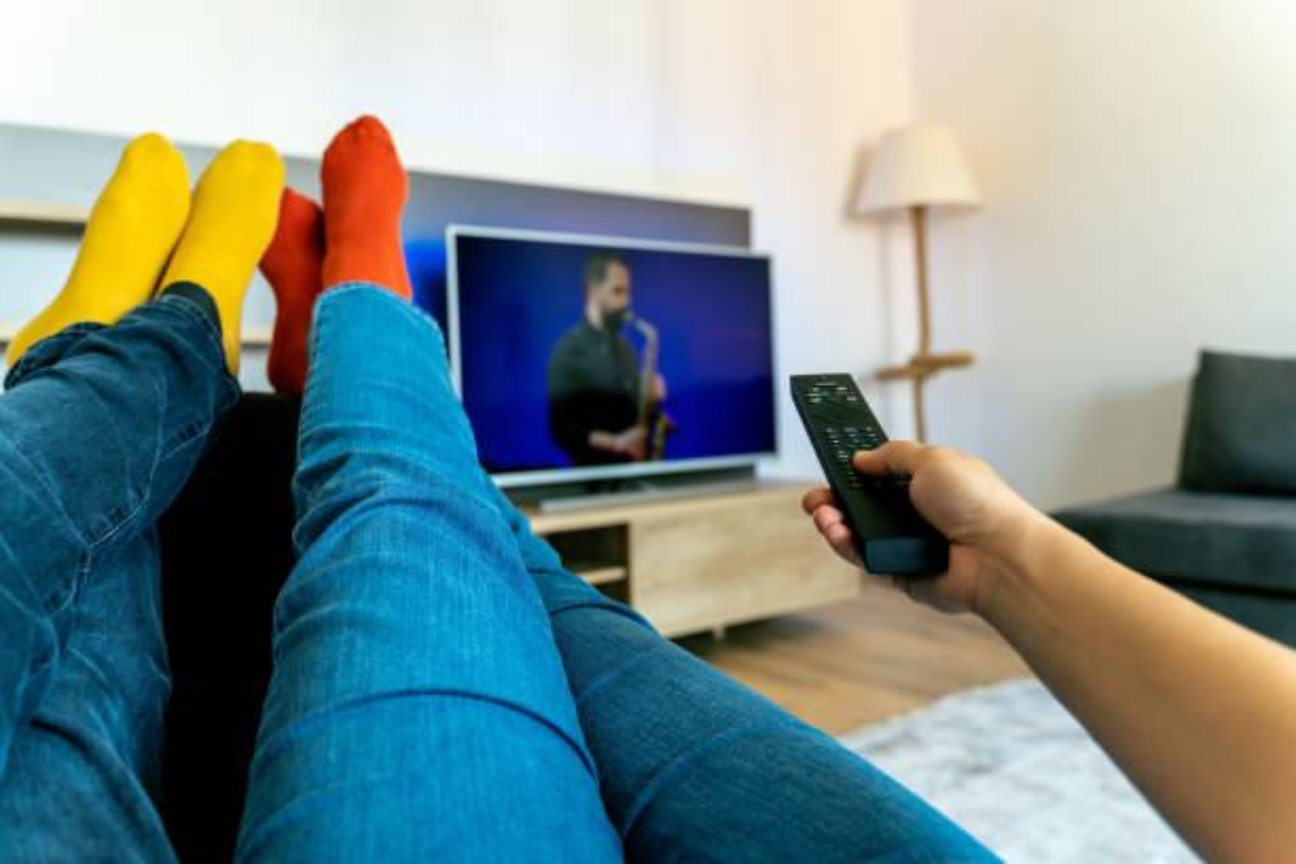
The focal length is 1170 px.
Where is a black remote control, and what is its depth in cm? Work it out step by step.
Position in the image: (860, 492)
Opposite edges: (807, 375), (918, 574)
Apparent size = √((918 - 807)² + (574 - 375)²) = 228 px
True size ≈ 13.5 cm
Depth = focal length × true size / apparent size = 1170 × 13.5 / 228 = 69.3 cm
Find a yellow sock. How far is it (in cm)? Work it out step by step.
Position in the image: (229, 231)
Opposite edges: (229, 367), (248, 142)
Apparent size = √((248 - 229)² + (367 - 142)²) = 226 px
True size ≈ 19.6 cm
Depth = focal length × true size / apparent size = 1170 × 19.6 / 226 = 101.5 cm
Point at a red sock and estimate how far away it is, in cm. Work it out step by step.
Position in the image: (293, 289)
Opposite edges: (286, 392), (299, 193)
Apparent size = √((299 - 286)² + (392 - 193)²) = 199 px
True size ≈ 18.9 cm
Depth = focal length × true size / apparent size = 1170 × 18.9 / 199 = 111.1 cm
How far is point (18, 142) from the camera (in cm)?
147.8
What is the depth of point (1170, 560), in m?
1.569
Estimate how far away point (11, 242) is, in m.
1.464
